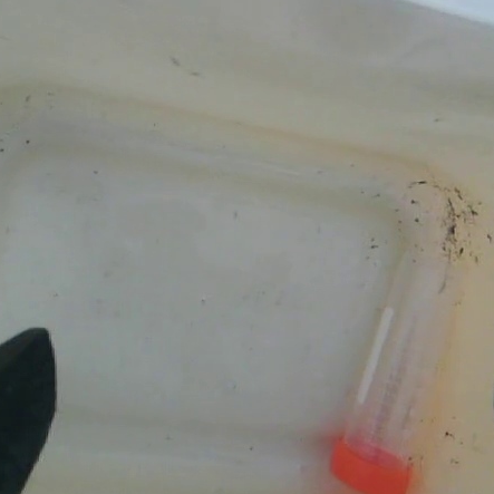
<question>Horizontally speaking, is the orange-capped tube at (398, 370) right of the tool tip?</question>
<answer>Yep.</answer>
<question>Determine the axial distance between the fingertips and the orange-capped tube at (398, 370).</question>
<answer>About 11.3 cm.</answer>
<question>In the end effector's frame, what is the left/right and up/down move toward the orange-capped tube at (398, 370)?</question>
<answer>5.4 cm right / 8.1 cm down.</answer>
